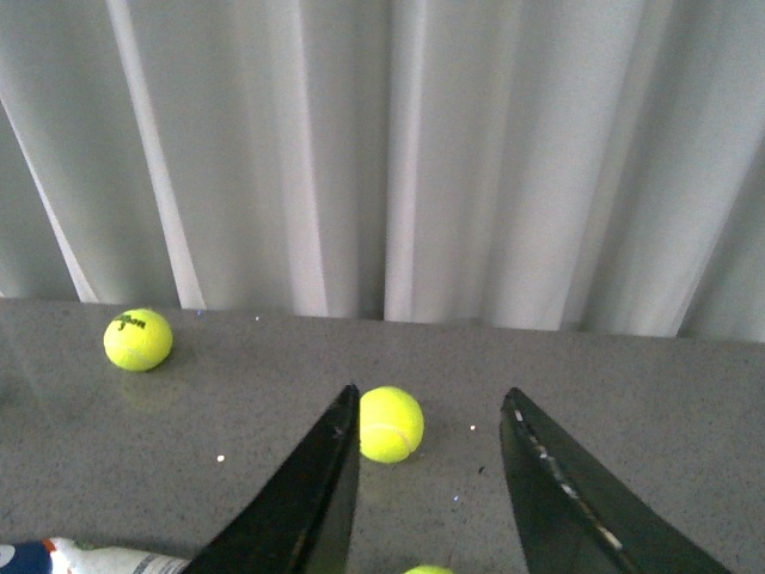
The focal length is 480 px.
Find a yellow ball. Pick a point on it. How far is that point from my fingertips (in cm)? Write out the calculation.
Where the fingertips would meet: pixel (420, 399), depth ≈ 10.0 cm
Yellow ball: pixel (139, 335), depth ≈ 50.8 cm
Ahead = object depth - fingertip depth = 50.8 - 10.0 = 40.8 cm
Right of the fingertips ≈ -27.0 cm
Down from the fingertips ≈ 2.3 cm
Total distance = √(ahead² + right² + down²) = √(40.8² + (-27.0)² + 2.3²) = 49.0 cm
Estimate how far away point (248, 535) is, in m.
0.06
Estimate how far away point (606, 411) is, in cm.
50.9
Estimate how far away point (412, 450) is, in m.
0.43
